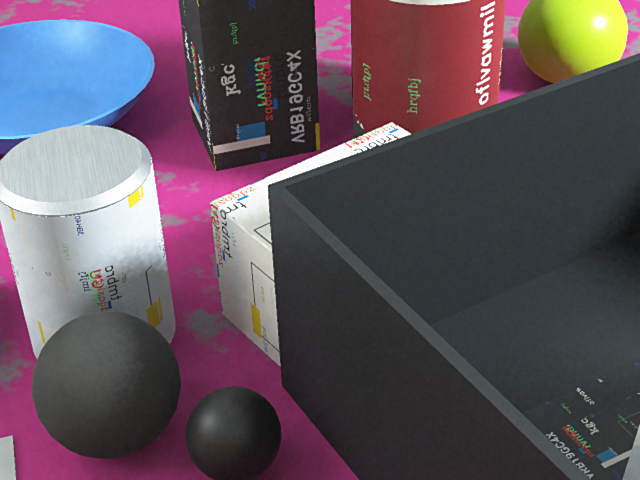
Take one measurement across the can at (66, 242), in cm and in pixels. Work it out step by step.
True size ≈ 7.2 cm
Endpoints: (8, 251), (161, 228)
Size in pixels = √((161 - 8)² + (251 - 228)²) = 155 px
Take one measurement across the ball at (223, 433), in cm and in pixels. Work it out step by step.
True size ≈ 4.1 cm
Endpoints: (185, 433), (280, 433)
Size in pixels = 280 - 185 = 95 px
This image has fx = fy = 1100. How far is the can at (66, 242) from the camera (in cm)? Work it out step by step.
Depth = focal length × true size / size in pixels = 1100 × 7.2 / 155 = 51.1 cm
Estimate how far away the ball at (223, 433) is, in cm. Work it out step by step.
Depth = focal length × true size / size in pixels = 1100 × 4.1 / 95 = 47.5 cm
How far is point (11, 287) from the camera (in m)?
0.616
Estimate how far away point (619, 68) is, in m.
0.550
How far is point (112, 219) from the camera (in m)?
0.497
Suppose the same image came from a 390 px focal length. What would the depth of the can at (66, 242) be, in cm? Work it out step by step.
Depth = focal length × true size / size in pixels = 390 × 7.2 / 155 = 18.1 cm
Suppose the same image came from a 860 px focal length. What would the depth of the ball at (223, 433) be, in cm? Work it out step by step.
Depth = focal length × true size / size in pixels = 860 × 4.1 / 95 = 37.1 cm
